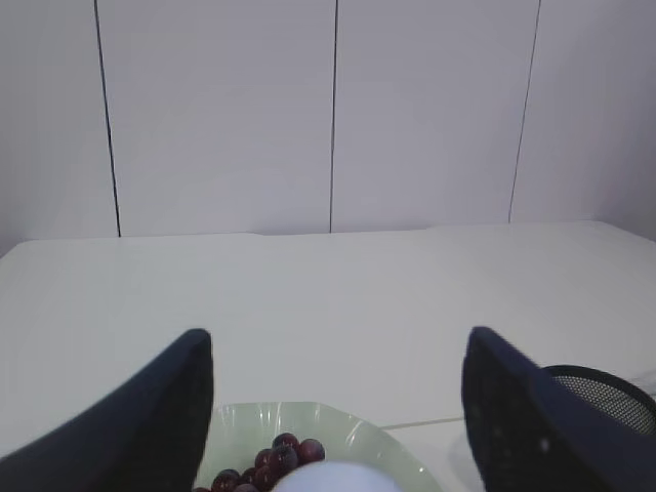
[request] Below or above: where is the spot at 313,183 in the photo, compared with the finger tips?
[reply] above
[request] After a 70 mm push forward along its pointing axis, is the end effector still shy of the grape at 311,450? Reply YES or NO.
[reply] YES
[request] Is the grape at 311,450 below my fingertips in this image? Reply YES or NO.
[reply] YES
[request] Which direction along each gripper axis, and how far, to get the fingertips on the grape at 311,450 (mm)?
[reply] 14 mm to the left, 178 mm down and 153 mm forward
